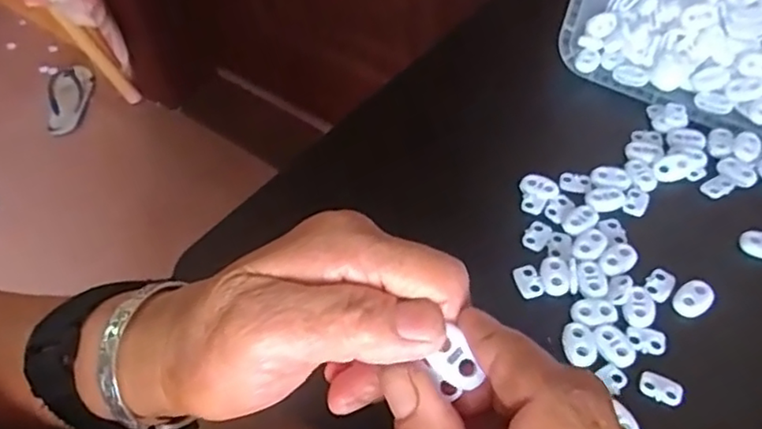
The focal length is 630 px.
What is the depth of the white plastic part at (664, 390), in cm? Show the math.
Endpoints: (639, 380), (683, 397)
True size: about 2.2 cm
Apparent size = sqrt((683 - 639)^2 + (397 - 380)^2) = 47 px
Depth = focal length * true size / apparent size = 630 * 2.2 / 47 = 29.5 cm
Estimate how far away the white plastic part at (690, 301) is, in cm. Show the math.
Endpoints: (708, 284), (678, 314)
True size: about 2.2 cm
Apparent size = sqrt((708 - 678)^2 + (314 - 284)^2) = 42 px
Depth = focal length * true size / apparent size = 630 * 2.2 / 42 = 33.0 cm
